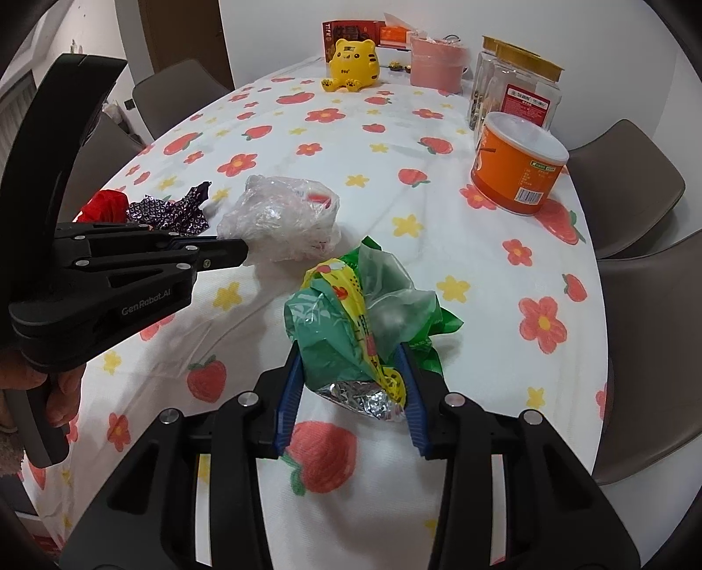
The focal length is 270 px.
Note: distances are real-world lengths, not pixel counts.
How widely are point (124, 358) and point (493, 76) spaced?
494 mm

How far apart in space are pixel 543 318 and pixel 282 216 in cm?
21.3

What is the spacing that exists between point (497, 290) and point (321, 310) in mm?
160

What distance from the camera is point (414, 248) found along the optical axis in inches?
8.62

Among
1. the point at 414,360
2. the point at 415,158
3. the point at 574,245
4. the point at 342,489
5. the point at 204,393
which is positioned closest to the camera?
the point at 414,360

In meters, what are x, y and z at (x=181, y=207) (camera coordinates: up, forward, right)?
(0.072, 0.217, -0.163)

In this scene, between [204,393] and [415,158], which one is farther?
[415,158]

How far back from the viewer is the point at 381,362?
0.11 meters

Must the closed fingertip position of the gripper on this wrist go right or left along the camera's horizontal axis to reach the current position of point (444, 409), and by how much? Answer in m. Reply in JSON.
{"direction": "right", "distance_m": 0.026}

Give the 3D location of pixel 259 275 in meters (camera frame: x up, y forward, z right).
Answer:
(0.005, 0.208, -0.073)

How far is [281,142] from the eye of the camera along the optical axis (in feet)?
1.07

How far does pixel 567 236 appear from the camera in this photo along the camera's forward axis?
0.23 m

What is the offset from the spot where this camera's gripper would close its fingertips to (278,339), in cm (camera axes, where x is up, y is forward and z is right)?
(-0.3, 4.9, -5.0)

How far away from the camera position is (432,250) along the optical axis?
0.22 metres

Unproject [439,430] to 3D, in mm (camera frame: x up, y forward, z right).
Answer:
(-41, 63, 25)

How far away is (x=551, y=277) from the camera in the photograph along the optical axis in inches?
7.89

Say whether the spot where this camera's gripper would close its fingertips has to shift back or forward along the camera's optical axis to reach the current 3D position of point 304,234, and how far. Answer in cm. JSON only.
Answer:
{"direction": "forward", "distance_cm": 3.2}

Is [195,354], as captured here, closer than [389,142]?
Yes

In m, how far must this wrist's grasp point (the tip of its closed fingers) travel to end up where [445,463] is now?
0.09

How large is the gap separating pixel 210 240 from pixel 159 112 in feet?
3.23

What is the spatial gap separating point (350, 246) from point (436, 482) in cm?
18.8

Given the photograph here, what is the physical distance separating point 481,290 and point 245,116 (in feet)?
1.56

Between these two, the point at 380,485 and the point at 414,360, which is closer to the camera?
the point at 414,360

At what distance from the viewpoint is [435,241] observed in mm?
223

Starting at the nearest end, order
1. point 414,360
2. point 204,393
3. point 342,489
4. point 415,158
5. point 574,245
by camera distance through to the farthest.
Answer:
point 414,360 → point 342,489 → point 204,393 → point 574,245 → point 415,158

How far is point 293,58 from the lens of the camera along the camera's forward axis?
750 millimetres

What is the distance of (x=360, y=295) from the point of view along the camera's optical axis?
10.7 cm
